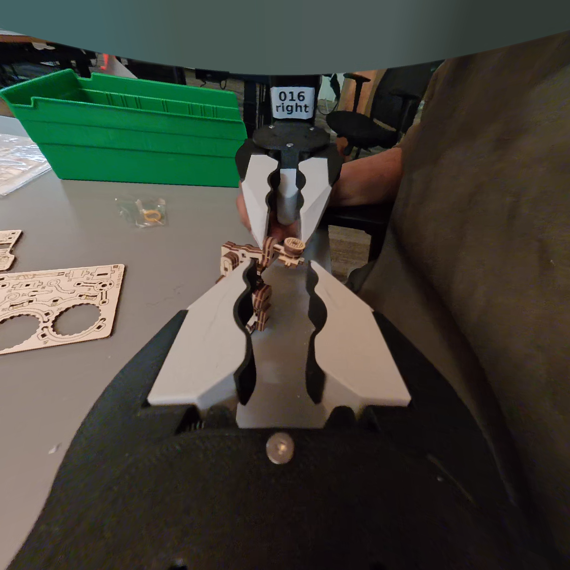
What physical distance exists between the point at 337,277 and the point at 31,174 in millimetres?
1192

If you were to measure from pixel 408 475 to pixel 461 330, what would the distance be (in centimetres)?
14.2

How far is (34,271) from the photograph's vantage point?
22.9cm

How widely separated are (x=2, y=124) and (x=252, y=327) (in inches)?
26.20

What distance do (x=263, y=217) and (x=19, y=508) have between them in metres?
0.21

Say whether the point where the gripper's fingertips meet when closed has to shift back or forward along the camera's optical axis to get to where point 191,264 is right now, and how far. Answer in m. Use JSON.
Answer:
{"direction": "forward", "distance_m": 0.117}

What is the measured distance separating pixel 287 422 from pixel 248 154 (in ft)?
0.72

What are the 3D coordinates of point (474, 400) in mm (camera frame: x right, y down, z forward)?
(120, 73, 151)

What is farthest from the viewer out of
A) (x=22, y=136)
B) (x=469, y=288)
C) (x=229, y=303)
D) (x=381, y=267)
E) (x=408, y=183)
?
(x=22, y=136)

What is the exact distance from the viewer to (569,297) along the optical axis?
9.7 centimetres

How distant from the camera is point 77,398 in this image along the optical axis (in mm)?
164

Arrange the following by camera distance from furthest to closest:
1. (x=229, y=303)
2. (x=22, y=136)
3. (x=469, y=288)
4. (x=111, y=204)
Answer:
(x=22, y=136), (x=111, y=204), (x=469, y=288), (x=229, y=303)

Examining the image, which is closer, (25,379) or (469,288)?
(469,288)

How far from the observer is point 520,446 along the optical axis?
4.87 inches

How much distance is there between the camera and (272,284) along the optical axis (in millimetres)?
266

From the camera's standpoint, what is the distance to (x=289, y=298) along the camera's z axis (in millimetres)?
256

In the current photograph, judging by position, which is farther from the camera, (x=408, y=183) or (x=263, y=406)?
(x=408, y=183)

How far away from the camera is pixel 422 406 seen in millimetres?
62

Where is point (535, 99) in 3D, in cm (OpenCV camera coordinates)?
(13.3, -9.9, 12.7)

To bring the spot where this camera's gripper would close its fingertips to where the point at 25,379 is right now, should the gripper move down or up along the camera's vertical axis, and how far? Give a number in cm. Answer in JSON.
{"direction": "down", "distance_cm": 8.0}

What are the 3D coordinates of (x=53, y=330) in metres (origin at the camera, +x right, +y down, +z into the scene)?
(-0.186, 0.037, 0.192)

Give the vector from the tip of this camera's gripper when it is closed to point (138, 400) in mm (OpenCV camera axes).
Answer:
(-39, 45, -90)

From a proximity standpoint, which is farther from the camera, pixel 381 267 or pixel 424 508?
pixel 381 267

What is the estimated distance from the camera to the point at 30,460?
139 mm

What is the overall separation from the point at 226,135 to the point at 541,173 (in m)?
0.35

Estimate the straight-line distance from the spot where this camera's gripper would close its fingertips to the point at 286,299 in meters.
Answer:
0.10

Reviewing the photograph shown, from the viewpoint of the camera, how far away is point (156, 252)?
10.85 inches
